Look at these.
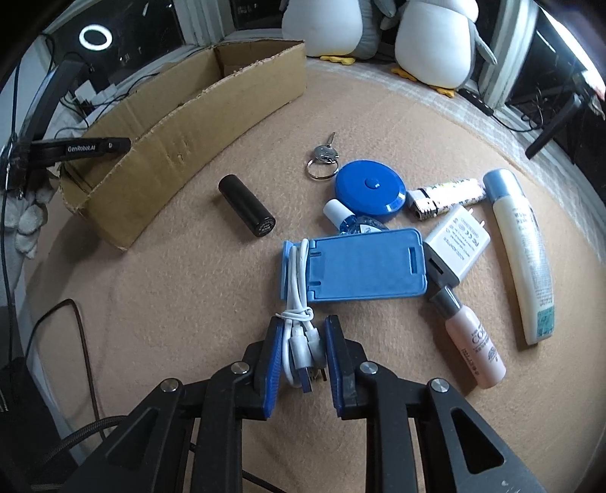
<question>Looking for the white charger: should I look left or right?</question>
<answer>Right</answer>
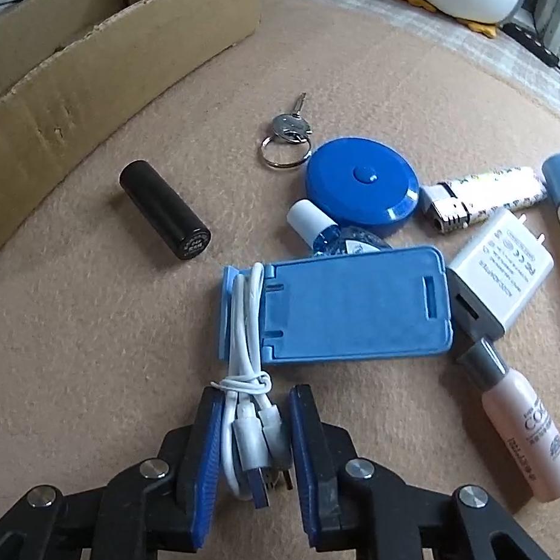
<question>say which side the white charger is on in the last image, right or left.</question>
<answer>Right</answer>
